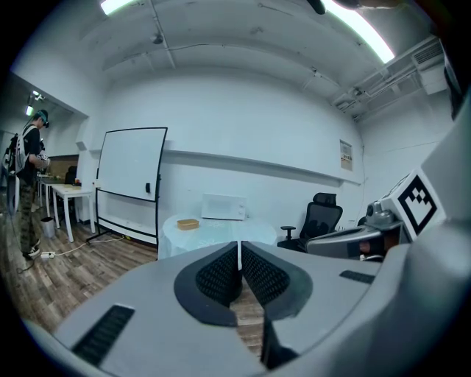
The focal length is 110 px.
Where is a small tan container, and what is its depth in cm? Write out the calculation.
Pixel: (188, 224)
Edges: (177, 224), (198, 224)
Span in pixels = 198 - 177 = 21 px
Actual span ≈ 15.8 cm
Distance from the camera = focal length * actual span / span in pixels = 110 * 15.8 / 21 = 82.8 cm
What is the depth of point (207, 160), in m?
1.460
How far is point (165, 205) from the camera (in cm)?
140.6
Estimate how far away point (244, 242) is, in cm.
10.2
